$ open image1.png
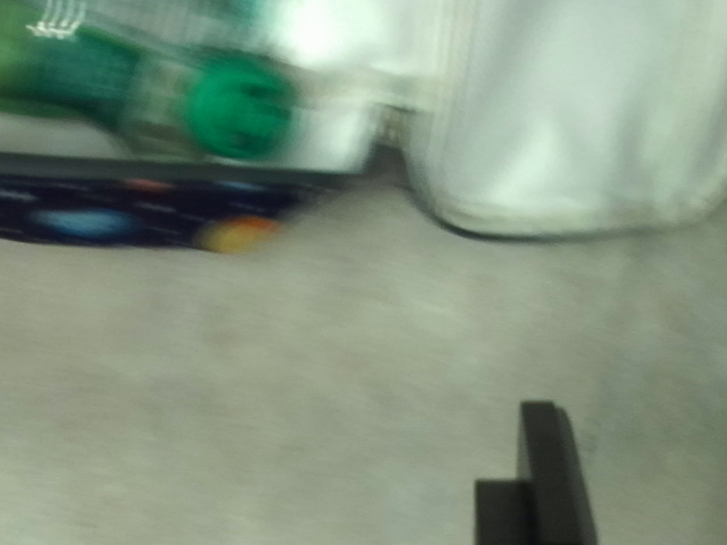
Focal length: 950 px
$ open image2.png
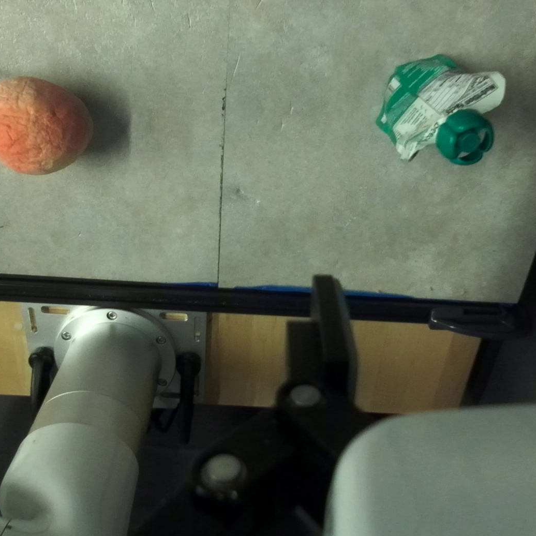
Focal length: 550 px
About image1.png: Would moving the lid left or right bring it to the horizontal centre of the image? right
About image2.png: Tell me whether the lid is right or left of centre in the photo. right
